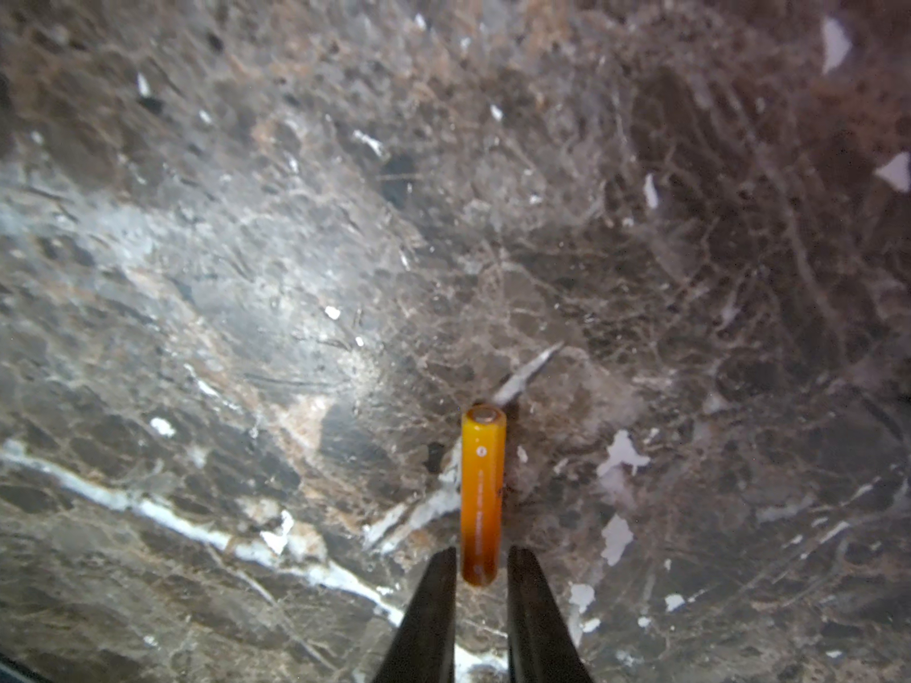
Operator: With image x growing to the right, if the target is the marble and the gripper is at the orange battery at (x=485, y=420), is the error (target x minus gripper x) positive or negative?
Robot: negative
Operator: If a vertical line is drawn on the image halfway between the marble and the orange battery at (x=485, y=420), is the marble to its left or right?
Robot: left
